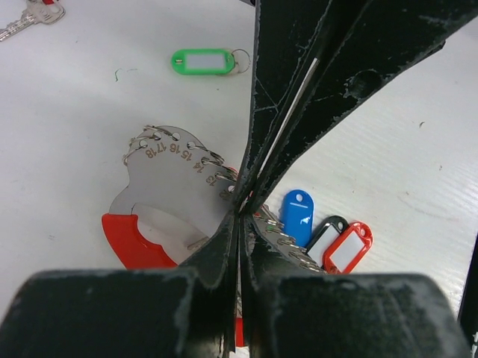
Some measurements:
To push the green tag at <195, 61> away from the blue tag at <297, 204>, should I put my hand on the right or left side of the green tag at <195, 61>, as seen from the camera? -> Right.
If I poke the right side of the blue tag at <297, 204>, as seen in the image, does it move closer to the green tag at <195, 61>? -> Yes.
